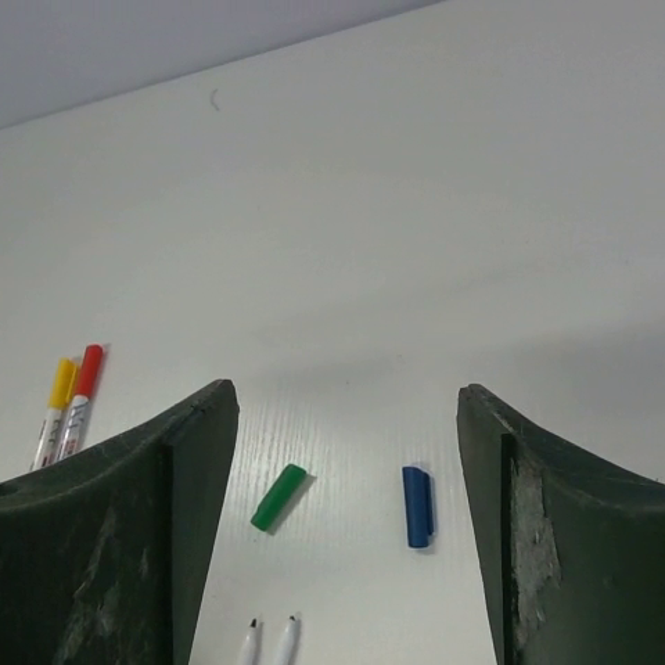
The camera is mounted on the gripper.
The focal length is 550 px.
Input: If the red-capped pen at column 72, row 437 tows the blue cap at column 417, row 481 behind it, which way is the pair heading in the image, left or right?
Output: left
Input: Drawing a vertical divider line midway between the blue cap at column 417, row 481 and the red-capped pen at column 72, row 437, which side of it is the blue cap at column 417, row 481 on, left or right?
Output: right
